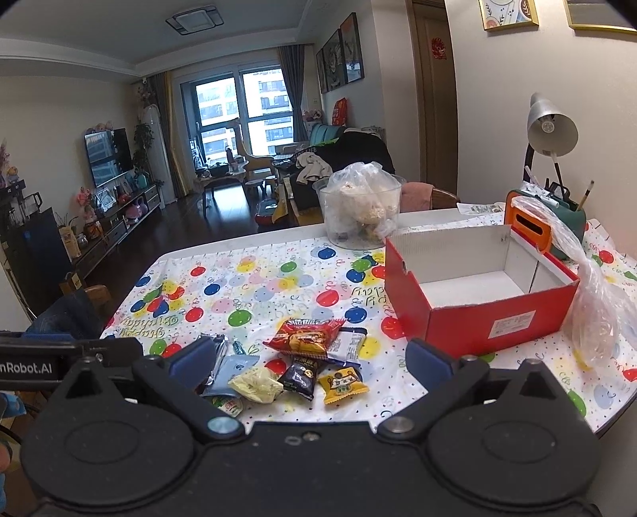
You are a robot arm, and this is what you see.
**How far does the camera sit from the surface at (x=276, y=144)?
A) 187.0 inches
B) 44.5 inches
C) 91.3 inches**
A

**Between the surface at (x=355, y=169) and the surface at (x=448, y=245), which is nearer the lens?
A) the surface at (x=355, y=169)
B) the surface at (x=448, y=245)**
B

**Depth to the surface at (x=344, y=138), please.
A) 83.5 inches
B) 149.9 inches**
A

**If I'm looking through this camera, how far away is the surface at (x=342, y=413)?
A) 19.5 inches
B) 13.3 inches**
B

**Where along the depth axis is the surface at (x=406, y=373), counting from the camera?
A) 14.9 inches
B) 22.1 inches**
A

